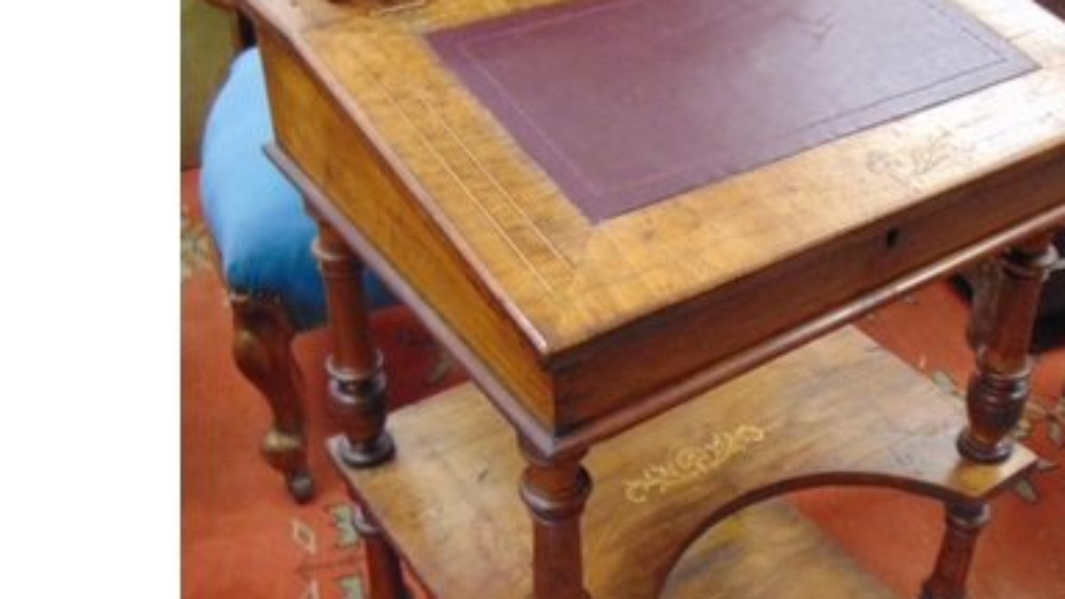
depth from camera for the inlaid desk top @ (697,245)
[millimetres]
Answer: Close to 1097mm.
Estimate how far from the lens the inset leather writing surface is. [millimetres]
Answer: Its depth is about 1231mm.
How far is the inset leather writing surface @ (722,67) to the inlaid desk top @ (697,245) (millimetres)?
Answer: 190mm
